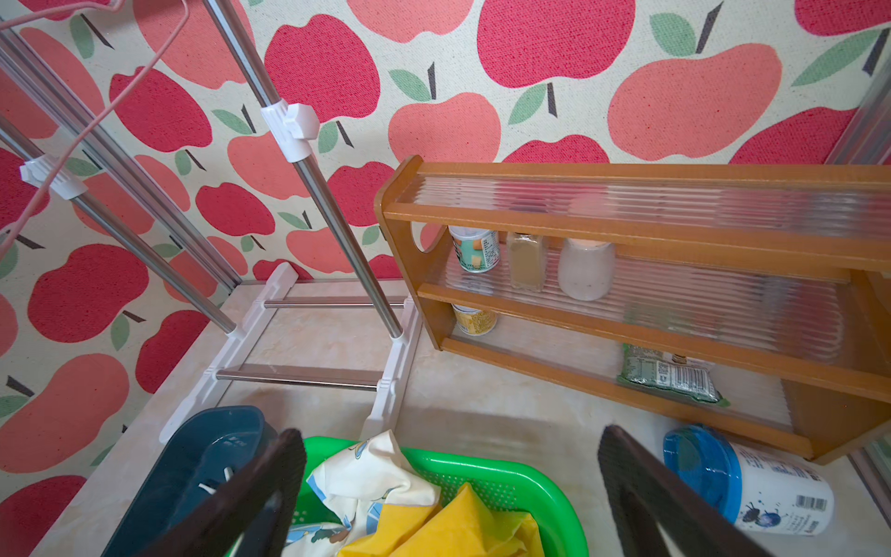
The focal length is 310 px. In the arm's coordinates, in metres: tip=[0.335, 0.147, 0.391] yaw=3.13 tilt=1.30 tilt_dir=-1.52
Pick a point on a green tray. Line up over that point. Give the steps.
Green tray: pixel (512, 486)
Spot straight below the gripper: below the image
Error right in the image ≈ 0.006 m
Error up in the image ≈ 0.066 m
Image right, in the arm's axes = (cos(yaw), sin(yaw)) = (cos(3.13), sin(3.13)) = (-1.000, 0.012)
Image up, in the arm's axes = (-sin(yaw), cos(yaw)) = (-0.012, -1.000)
Move = error right × image right + error up × image up = 0.006 × (-1.000, 0.012) + 0.066 × (-0.012, -1.000) = (-0.007, -0.066) m
Target = tip + move = (0.335, 0.147) + (-0.007, -0.066) = (0.328, 0.081) m
Distance to move = √((-0.007)² + (-0.066)²) = 0.066 m
Already lined up (within 0.02 m)? 0.066 ≥ 0.02, so no
